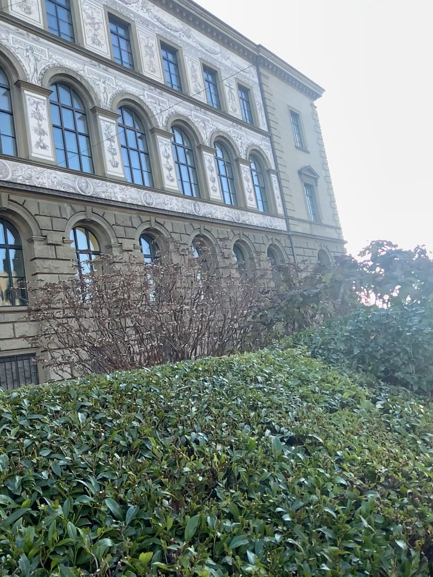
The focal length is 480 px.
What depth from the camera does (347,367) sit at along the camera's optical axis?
3475 mm

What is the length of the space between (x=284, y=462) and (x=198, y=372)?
100cm

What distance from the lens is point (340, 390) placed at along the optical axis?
2902 mm

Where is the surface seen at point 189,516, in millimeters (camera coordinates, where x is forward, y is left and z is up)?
(1431, 78, -700)

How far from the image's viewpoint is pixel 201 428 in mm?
1991

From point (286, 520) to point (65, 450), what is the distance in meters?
0.75

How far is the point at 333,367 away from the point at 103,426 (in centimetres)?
200

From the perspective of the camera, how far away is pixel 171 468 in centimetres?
166

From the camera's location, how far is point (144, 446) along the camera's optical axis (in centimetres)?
176

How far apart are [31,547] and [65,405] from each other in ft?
2.54

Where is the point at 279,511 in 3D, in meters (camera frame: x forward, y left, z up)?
(1.54, -0.21, -0.74)

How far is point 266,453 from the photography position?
190 centimetres

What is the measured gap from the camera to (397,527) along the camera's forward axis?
1624 mm

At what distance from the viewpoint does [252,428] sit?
2.09m

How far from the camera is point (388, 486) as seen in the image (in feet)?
6.21

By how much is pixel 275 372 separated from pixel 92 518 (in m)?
1.75

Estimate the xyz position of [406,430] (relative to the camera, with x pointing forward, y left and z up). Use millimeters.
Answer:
(2537, -1010, -786)
